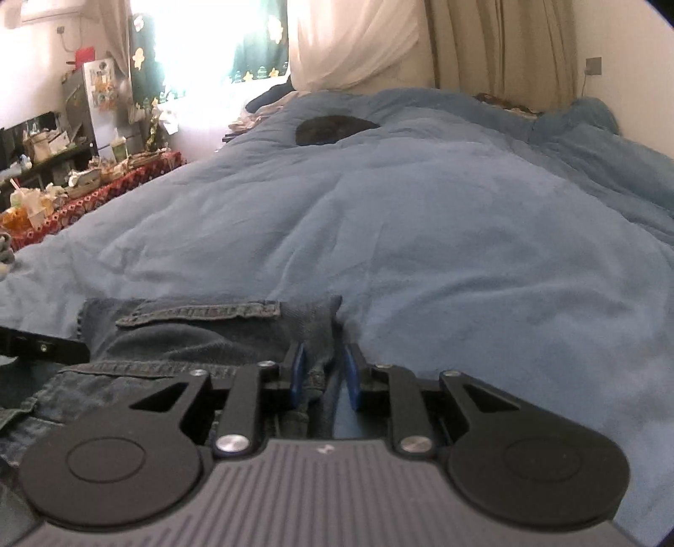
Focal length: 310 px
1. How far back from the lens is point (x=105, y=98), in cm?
I'd estimate 188.8 centimetres.
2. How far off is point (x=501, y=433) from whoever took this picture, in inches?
Looks like 2.1 inches.
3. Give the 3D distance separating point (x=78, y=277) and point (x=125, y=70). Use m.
Around 2.909 metres, point to point.
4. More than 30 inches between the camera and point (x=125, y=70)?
Yes.
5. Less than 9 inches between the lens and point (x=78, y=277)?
No.
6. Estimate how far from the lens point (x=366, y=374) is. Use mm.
The camera is 104 millimetres from point (x=366, y=374).
